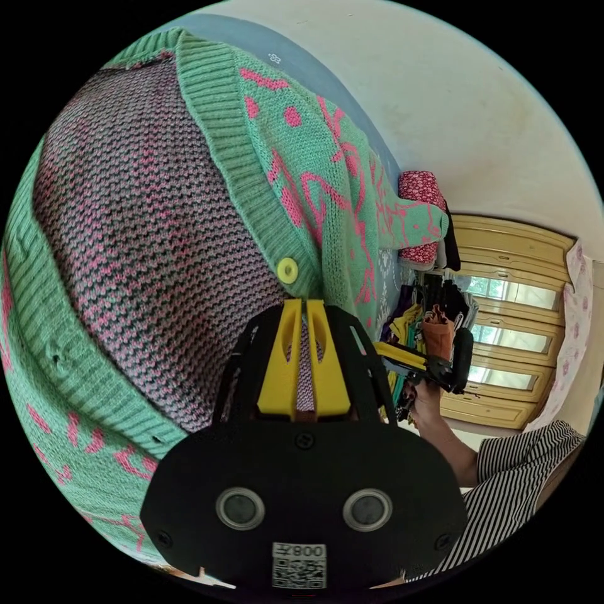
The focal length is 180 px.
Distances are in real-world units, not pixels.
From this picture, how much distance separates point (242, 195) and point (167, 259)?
6.5 cm

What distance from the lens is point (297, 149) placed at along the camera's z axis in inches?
4.60

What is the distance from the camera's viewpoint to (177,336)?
8.4 cm

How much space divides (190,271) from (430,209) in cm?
61.7

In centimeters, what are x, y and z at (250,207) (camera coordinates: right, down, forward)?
(-3.7, -6.9, 11.0)

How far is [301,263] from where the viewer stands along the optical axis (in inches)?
6.02

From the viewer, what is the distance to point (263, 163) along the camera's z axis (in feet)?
0.342

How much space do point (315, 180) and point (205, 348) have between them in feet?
0.524

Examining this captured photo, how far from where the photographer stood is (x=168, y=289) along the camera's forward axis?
7.9 centimetres

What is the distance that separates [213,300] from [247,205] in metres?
0.069

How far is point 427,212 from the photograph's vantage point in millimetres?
412

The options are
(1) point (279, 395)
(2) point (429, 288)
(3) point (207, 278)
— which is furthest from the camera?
(2) point (429, 288)

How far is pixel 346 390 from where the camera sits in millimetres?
68

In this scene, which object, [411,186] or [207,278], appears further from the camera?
[411,186]

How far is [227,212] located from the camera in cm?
10.3

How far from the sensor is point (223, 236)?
10.5 cm

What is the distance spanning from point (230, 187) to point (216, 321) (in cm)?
8.9

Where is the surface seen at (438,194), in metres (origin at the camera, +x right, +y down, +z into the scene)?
(0.477, -0.392, 0.439)

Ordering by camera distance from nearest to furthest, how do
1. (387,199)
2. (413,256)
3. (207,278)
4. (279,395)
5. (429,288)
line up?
(279,395) < (207,278) < (387,199) < (413,256) < (429,288)

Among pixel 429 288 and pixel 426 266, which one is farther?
pixel 429 288

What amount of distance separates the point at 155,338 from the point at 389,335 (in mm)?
520

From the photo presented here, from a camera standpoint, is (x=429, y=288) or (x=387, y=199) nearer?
(x=387, y=199)

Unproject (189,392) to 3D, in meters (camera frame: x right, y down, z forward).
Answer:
(-0.070, 0.054, 0.088)
